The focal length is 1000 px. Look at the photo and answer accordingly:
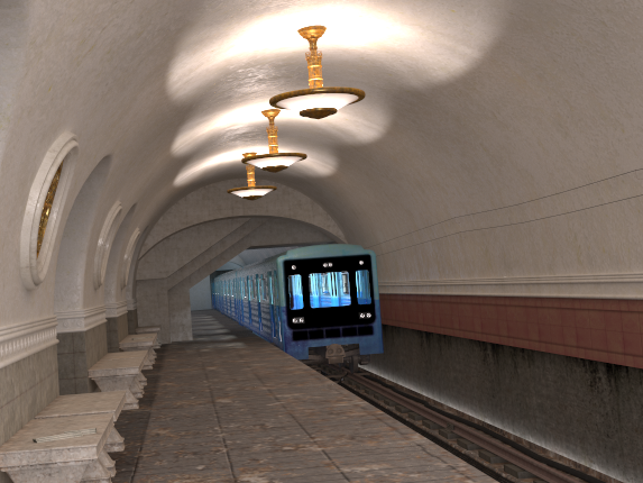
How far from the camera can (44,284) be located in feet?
27.4

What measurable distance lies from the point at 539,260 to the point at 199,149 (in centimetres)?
699

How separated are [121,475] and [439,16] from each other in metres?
5.15

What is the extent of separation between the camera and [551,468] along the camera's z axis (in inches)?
427

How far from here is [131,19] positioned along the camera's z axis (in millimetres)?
6949

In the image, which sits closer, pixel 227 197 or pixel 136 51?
pixel 136 51

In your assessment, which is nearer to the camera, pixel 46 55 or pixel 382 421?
pixel 46 55

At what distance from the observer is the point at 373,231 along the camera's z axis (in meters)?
21.5

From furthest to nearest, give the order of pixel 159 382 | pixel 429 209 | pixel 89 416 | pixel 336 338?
pixel 336 338 > pixel 429 209 > pixel 159 382 > pixel 89 416

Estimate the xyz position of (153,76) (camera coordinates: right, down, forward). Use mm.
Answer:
(-1587, -1550, 9269)

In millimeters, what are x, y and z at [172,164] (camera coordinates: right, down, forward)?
(-2516, -1295, 16636)

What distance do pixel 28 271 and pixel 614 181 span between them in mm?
5709

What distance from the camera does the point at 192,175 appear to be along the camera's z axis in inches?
816

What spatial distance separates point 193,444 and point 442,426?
687cm

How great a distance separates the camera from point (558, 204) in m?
11.3

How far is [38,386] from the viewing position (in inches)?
307

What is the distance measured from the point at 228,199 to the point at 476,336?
10648 millimetres

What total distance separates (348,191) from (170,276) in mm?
7057

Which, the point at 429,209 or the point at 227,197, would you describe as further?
the point at 227,197

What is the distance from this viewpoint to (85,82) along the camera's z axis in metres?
7.09

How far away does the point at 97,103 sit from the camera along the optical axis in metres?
7.98

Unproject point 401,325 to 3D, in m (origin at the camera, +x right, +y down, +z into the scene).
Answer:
(1.62, 1.70, 20.49)

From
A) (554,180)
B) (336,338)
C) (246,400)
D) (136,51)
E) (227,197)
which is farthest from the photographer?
(227,197)
